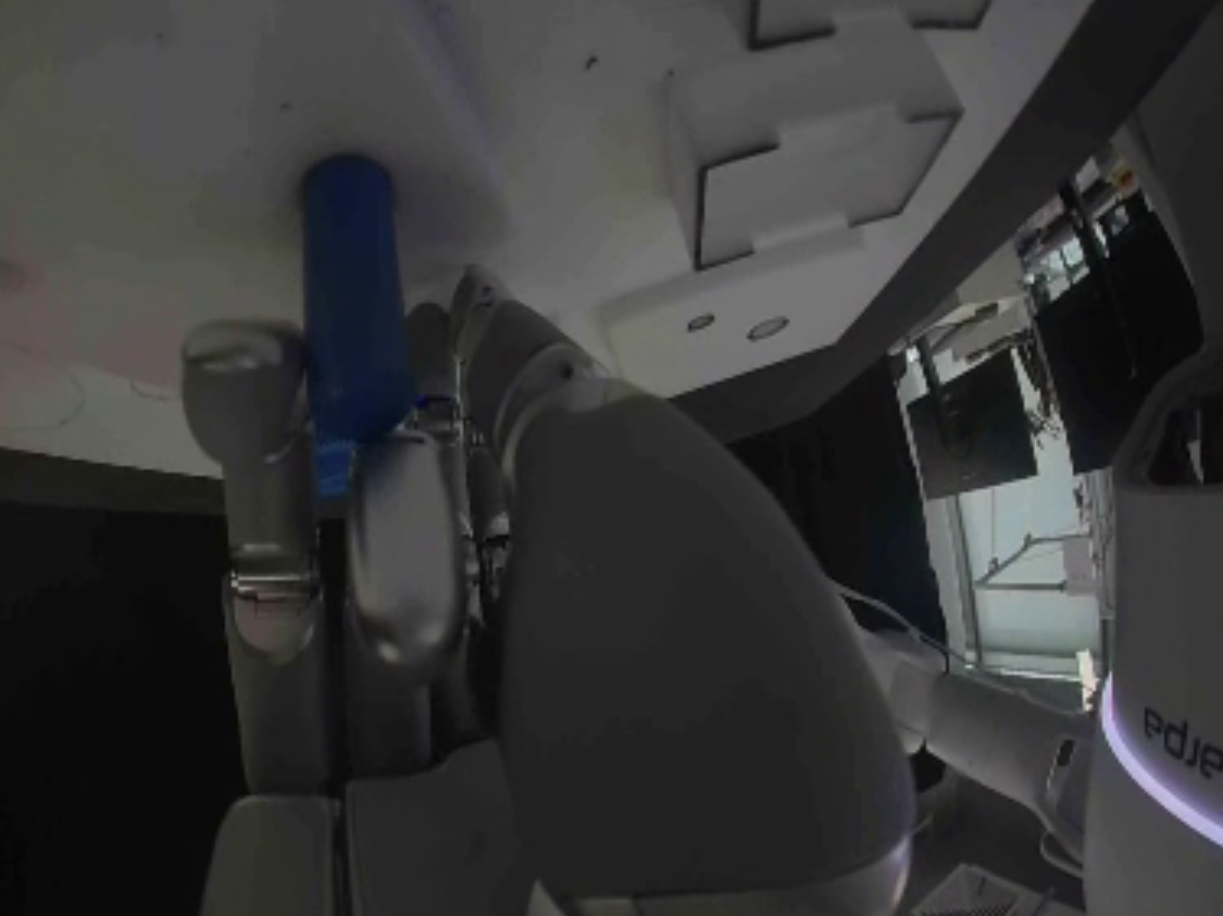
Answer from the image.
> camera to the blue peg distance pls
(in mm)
roughly 59 mm
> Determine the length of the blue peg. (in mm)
roughly 40 mm
